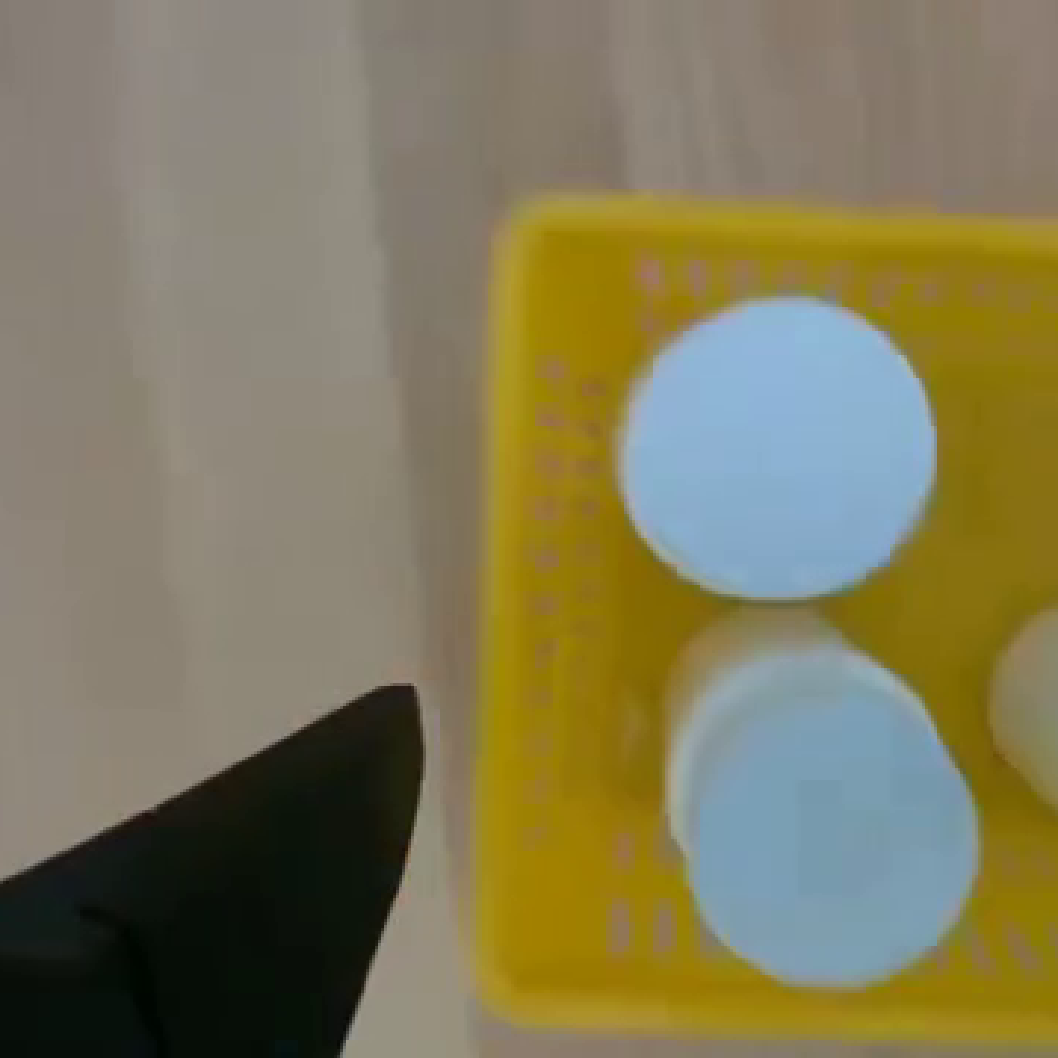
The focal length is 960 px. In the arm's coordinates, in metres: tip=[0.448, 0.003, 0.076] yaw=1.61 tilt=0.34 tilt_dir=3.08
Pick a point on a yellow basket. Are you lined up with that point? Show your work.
Yellow basket: pixel (950, 595)
Spot straight below the gripper: (742, 698)
Gap right in the image ~ 0.048 m
Gap up in the image ~ 0.008 m
Image right, in the arm's axes = (cos(yaw), sin(yaw)) = (cos(1.61), sin(1.61)) = (-0.039, 0.999)
Image up, in the arm's axes = (-sin(yaw), cos(yaw)) = (-0.999, -0.039)
Move = gap right * image right + gap up * image up = 0.048 * (-0.039, 0.999) + 0.008 * (-0.999, -0.039) = (-0.010, 0.048) m
Goal = tip + move = (0.448, 0.003) + (-0.010, 0.048) = (0.438, 0.051) m
Distance to move = sqrt((-0.010)**2 + 0.048**2) = 0.049 m
Lined up (within 0.02 m)? 0.049 >= 0.02, so no
